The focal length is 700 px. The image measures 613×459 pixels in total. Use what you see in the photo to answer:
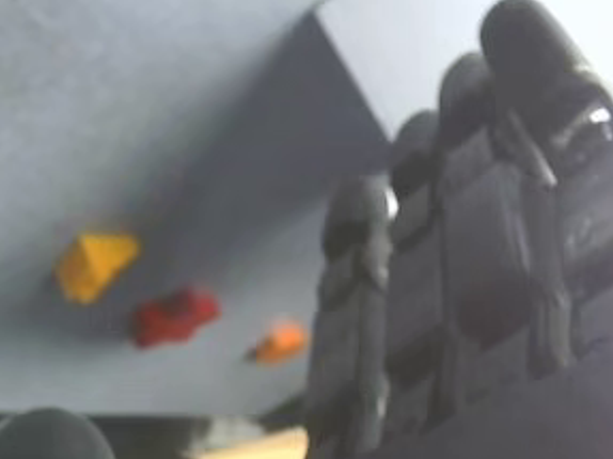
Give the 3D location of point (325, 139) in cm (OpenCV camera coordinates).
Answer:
(1.1, -4.9, 39.5)

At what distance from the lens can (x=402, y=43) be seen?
0.278m

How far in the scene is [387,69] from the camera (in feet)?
0.910

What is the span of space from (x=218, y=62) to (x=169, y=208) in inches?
4.17

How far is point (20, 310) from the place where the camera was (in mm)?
411

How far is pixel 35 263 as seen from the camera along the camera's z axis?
0.378 m

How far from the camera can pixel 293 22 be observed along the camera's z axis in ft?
0.994

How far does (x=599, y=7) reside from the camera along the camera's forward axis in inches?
10.10

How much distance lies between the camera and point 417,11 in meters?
0.280

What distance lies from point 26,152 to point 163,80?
0.207 ft

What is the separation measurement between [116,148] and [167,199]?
58 millimetres

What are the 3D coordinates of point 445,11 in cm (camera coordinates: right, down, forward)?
(5.3, -8.3, 27.6)

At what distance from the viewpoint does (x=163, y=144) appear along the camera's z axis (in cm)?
33.6

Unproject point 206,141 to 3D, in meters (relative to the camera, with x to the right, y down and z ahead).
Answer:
(-0.047, -0.041, 0.349)

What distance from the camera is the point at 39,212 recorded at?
0.342 m

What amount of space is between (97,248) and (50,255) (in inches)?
0.95
